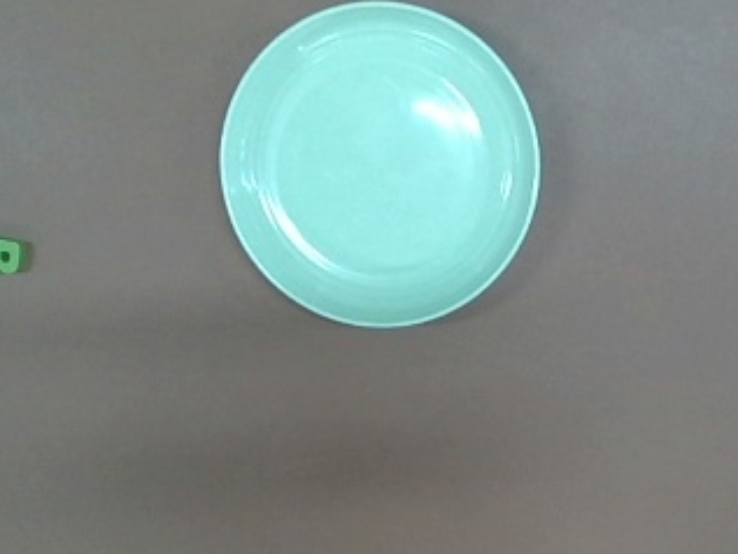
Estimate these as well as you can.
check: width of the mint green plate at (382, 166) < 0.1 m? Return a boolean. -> false
